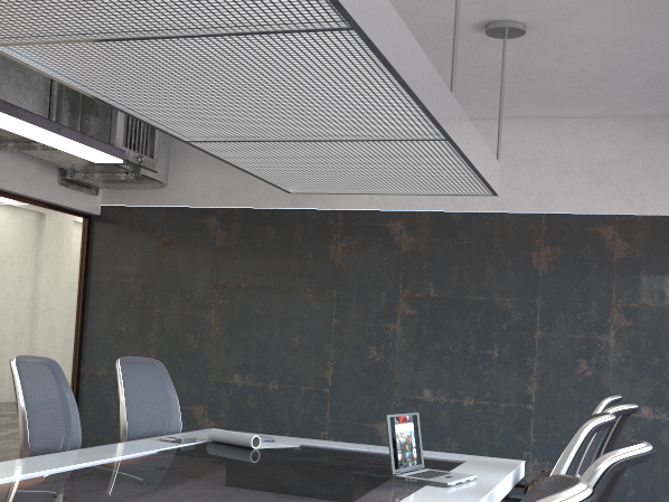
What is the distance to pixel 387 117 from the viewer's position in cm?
434

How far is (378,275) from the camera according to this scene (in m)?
8.93

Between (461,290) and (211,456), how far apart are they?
4.42 m

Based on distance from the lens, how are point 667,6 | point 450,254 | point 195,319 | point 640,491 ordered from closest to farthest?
1. point 667,6
2. point 640,491
3. point 450,254
4. point 195,319

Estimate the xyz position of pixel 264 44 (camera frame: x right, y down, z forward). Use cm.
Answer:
(-24, -69, 336)

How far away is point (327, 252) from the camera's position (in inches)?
358

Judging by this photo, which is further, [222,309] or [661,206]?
[222,309]

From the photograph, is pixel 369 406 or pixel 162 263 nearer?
pixel 369 406

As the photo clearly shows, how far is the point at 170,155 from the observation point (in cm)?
965

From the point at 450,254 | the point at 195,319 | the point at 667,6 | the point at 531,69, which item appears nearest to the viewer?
the point at 667,6

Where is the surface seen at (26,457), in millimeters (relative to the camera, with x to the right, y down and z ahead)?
(-1322, 887, 4150)

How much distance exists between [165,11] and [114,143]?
15.1ft

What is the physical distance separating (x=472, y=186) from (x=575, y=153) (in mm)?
2863

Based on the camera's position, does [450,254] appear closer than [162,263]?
Yes

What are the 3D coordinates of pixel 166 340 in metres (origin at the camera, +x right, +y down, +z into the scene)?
(-1.62, 0.86, 9.46)

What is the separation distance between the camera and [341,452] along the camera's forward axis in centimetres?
526

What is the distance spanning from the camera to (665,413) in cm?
814

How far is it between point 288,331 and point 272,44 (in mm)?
5950

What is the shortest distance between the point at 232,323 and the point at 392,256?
1648 mm

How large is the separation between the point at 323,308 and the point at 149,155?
2.16 meters

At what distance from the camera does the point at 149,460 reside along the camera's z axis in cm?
439

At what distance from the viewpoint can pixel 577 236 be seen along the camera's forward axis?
8485 mm

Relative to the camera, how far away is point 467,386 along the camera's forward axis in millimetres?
8612
